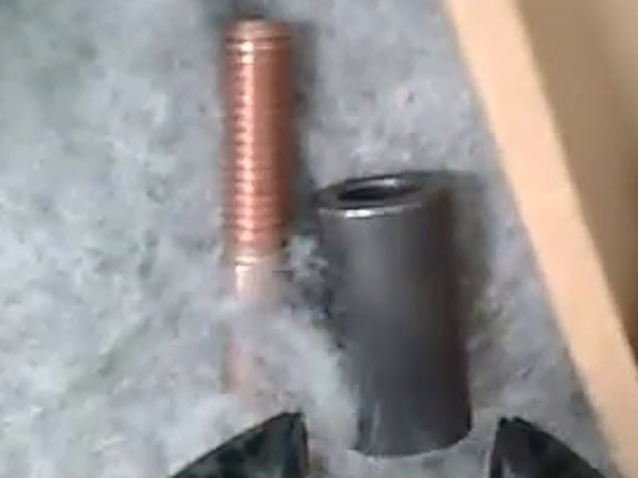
how far between the surface at (122,3) and the bare copper bolt at (254,164)
[meters] Leave out the unit.
=> 0.027
depth of the loose black sleeve at (394,304)
[meters] Leave out the unit.
=> 0.133
distance camera the bare copper bolt at (254,164)
[meters] Leave out the unit.
=> 0.138
If I'm looking through this camera, how far away is the surface at (166,311), in meters? Leave out the unit.
=> 0.149
What distance is the surface at (355,45) from the camera at, in meters? Leave out the unit.
=> 0.140
please estimate depth for the surface at (362,434)
[meters] Leave out the unit.
=> 0.142
If I'm looking through this camera, how far away is the surface at (608,99), in meters? Leave out the unit.
=> 0.145
the camera and the surface at (122,3) more than 0.2 meters apart?
=> no
